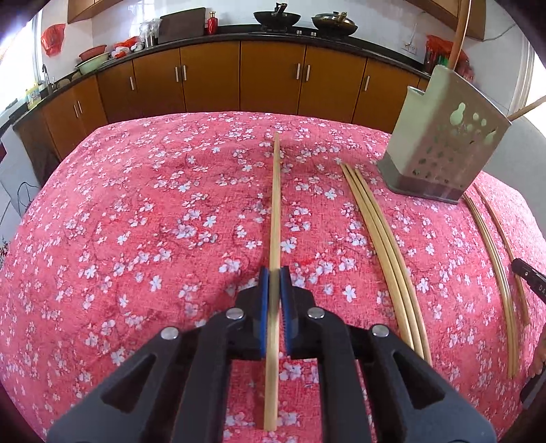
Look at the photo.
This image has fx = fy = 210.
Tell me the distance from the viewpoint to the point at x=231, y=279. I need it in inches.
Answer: Its depth is about 4.9 inches.
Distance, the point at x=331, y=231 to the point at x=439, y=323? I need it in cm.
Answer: The distance is about 11.7 centimetres.
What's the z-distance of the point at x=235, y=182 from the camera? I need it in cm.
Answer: It's roughly 18.2 centimetres from the lens.
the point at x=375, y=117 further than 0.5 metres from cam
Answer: Yep
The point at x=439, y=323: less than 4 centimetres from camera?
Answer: Nope
